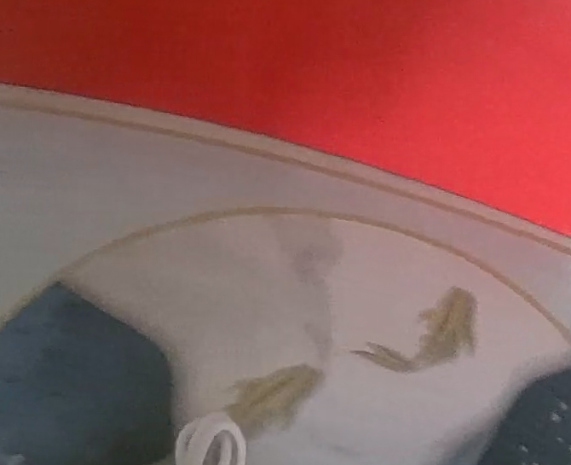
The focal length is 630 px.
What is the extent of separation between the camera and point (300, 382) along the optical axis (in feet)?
0.633

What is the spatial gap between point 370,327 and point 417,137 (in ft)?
0.259

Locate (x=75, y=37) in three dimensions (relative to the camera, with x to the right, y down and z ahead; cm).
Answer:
(-8.2, -8.3, 24.1)

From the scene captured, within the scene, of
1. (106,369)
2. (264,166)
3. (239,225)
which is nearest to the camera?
(106,369)

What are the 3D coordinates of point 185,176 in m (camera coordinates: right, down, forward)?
(-0.038, -0.022, 0.244)

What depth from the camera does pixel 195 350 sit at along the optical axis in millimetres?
195

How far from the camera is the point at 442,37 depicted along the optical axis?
204 millimetres

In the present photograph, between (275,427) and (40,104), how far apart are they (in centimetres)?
17.6

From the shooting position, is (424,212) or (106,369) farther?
(424,212)

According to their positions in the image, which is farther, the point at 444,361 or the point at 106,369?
the point at 444,361

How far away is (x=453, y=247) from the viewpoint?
24.0 centimetres

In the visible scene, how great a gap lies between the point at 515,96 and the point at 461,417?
11.2 cm

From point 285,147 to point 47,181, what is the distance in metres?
0.096

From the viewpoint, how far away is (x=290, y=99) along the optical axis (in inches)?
9.64

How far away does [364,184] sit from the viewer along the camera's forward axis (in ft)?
0.835

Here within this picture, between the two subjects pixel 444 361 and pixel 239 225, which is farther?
pixel 239 225

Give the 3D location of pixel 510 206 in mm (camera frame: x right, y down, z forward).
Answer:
(93, -14, 254)

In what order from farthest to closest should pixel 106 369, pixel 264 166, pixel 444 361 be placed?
pixel 264 166 → pixel 444 361 → pixel 106 369

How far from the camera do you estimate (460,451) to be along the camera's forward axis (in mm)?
185

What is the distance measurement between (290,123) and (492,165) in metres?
0.081

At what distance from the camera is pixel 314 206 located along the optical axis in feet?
0.795

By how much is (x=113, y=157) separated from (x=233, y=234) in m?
0.061

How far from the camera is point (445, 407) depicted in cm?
19.5
